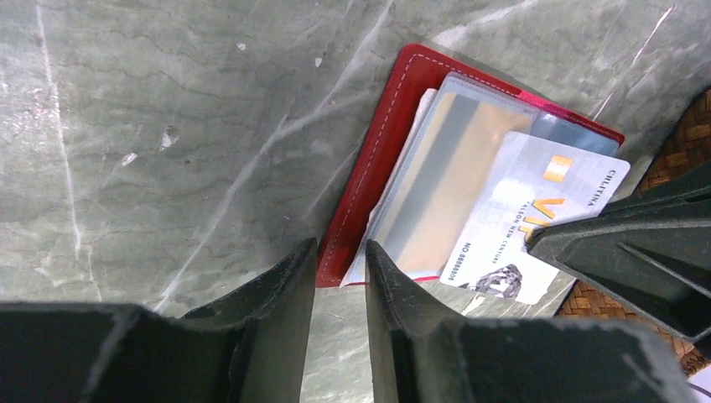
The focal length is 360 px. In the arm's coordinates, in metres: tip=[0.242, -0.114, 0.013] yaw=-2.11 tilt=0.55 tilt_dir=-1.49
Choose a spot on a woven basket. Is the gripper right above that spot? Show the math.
Woven basket: pixel (685, 153)
Spot straight below the gripper: (336, 241)
Offset right in the picture ≈ 0.229 m
Offset up in the picture ≈ 0.002 m
Picture right, in the arm's axes = (cos(yaw), sin(yaw)) = (cos(-2.11), sin(-2.11)) = (-0.513, -0.858)
Picture up, in the arm's axes = (-sin(yaw), cos(yaw)) = (0.858, -0.513)
Move = offset right × picture right + offset up × picture up = 0.229 × (-0.513, -0.858) + 0.002 × (0.858, -0.513) = (-0.116, -0.198) m
Goal = tip + move = (0.242, -0.114) + (-0.116, -0.198) = (0.126, -0.312) m
Distance to move = √((-0.116)² + (-0.198)²) = 0.229 m
Lined up (within 0.02 m)? 0.229 ≥ 0.02, so no
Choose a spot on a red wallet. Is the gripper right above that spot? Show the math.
Red wallet: pixel (422, 66)
Spot straight below the gripper: (336, 241)
Offset right in the picture ≈ 0.033 m
Offset up in the picture ≈ 0.068 m
Picture right, in the arm's axes = (cos(yaw), sin(yaw)) = (cos(-2.11), sin(-2.11)) = (-0.513, -0.858)
Picture up, in the arm's axes = (-sin(yaw), cos(yaw)) = (0.858, -0.513)
Move = offset right × picture right + offset up × picture up = 0.033 × (-0.513, -0.858) + 0.068 × (0.858, -0.513) = (0.041, -0.063) m
Goal = tip + move = (0.242, -0.114) + (0.041, -0.063) = (0.283, -0.177) m
Distance to move = √(0.041² + (-0.063)²) = 0.075 m
Lined up (within 0.02 m)? 0.075 ≥ 0.02, so no
